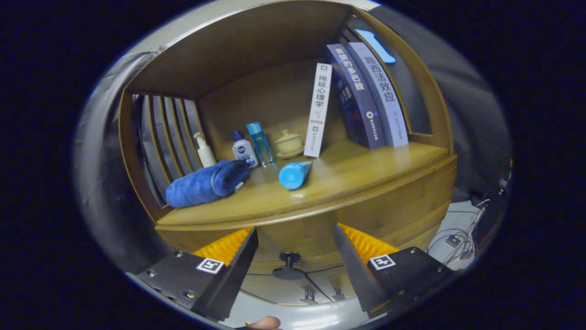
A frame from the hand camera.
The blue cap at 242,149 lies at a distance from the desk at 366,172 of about 35 cm.
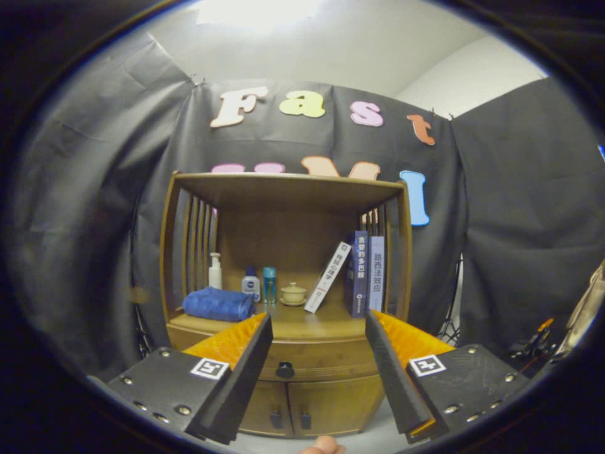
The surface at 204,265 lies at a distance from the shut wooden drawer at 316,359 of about 46 cm.
